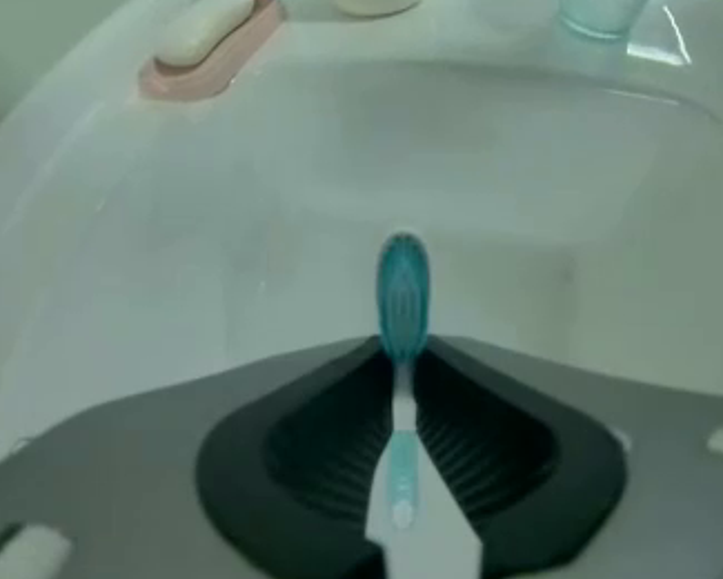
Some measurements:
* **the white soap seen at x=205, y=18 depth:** 0.190 m
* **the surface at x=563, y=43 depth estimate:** 0.146 m
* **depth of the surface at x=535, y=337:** 0.198 m
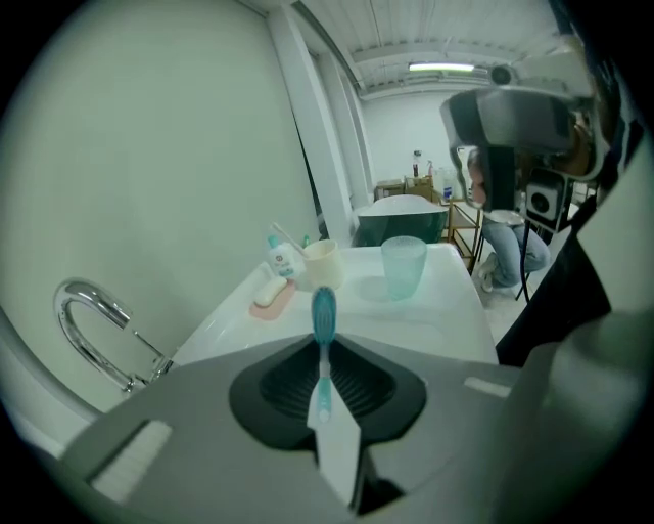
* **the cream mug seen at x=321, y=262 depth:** 0.304 m
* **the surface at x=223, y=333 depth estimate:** 0.286 m
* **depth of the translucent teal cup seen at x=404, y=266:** 0.231 m
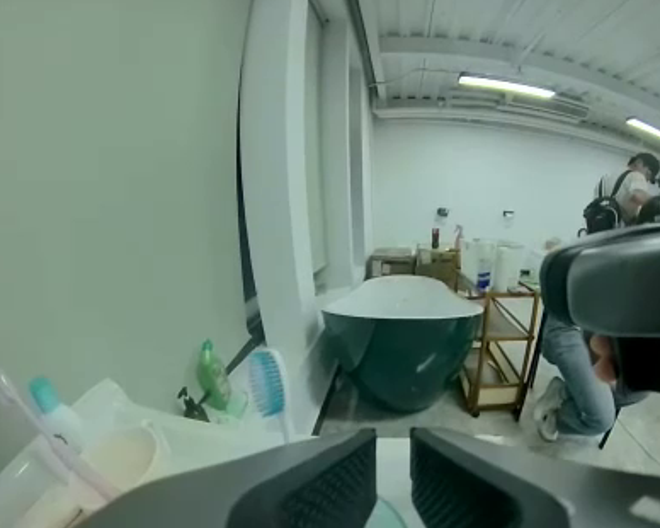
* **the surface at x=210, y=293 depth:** 0.899 m
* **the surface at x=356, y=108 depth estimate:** 2.475 m
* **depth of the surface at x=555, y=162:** 3.001 m
